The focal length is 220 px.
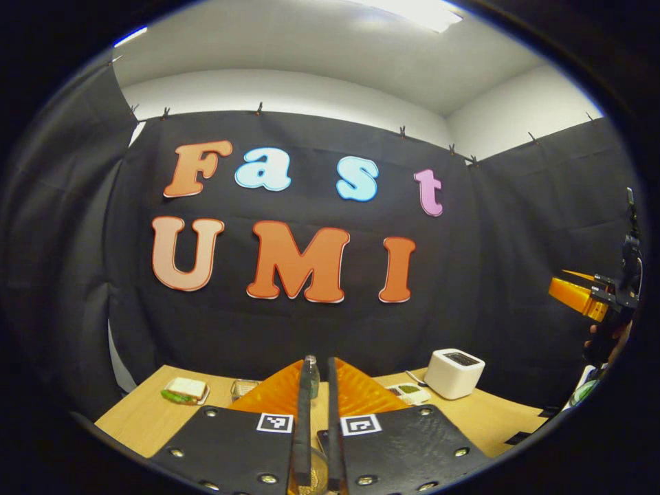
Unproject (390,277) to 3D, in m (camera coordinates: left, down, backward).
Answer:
(-0.224, 0.123, -0.768)

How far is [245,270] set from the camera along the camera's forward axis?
2.147 feet

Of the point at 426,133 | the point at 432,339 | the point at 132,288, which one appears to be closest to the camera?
the point at 132,288

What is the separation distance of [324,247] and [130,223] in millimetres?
744

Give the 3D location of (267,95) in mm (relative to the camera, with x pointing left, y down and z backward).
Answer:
(429, -1257, -1169)

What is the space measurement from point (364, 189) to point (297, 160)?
0.885ft

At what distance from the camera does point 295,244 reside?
0.691 m

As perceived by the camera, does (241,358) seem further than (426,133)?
No

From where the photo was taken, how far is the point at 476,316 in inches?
34.03

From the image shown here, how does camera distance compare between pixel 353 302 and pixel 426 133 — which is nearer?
pixel 353 302

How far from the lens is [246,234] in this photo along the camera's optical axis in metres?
0.654

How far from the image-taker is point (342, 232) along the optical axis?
0.721 m

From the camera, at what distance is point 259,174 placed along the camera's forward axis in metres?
0.682

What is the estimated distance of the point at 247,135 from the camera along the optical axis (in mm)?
703

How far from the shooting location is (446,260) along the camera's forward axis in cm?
84.1

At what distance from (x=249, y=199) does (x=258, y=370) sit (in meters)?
0.701

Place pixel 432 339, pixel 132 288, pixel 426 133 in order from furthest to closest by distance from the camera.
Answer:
pixel 426 133
pixel 432 339
pixel 132 288

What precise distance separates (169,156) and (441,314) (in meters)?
1.359

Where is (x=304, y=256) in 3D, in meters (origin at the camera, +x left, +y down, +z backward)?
(0.080, 0.031, -0.694)

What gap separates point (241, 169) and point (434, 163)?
31.99 inches

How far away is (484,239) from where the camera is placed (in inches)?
34.27

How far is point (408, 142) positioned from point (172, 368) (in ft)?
4.628

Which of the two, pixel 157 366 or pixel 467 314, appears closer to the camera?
pixel 157 366
